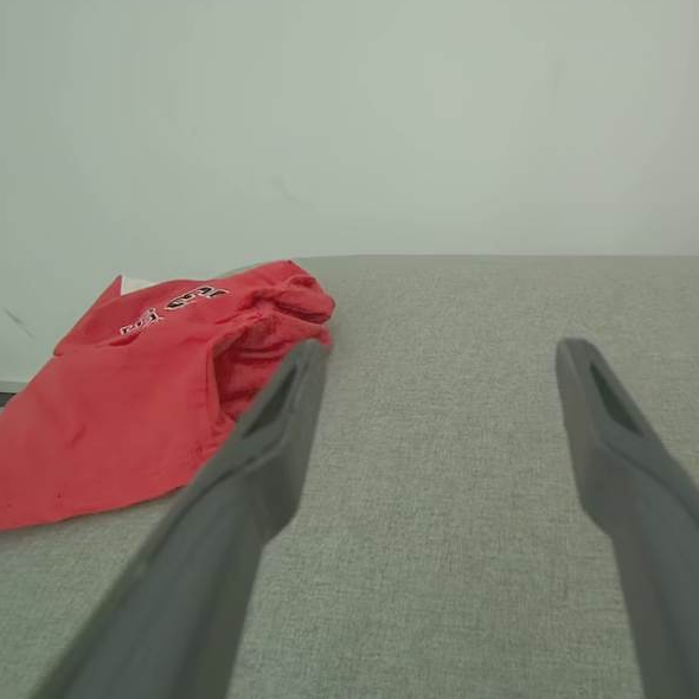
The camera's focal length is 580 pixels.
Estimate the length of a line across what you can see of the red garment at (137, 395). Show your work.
Physical size ≈ 20.7 cm
Edge pixels: (6, 528), (268, 264)
Size in the image = √((268 − 6)² + (528 − 264)²) = 372 px
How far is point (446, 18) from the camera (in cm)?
57.4
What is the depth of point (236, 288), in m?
0.362
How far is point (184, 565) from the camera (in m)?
0.066
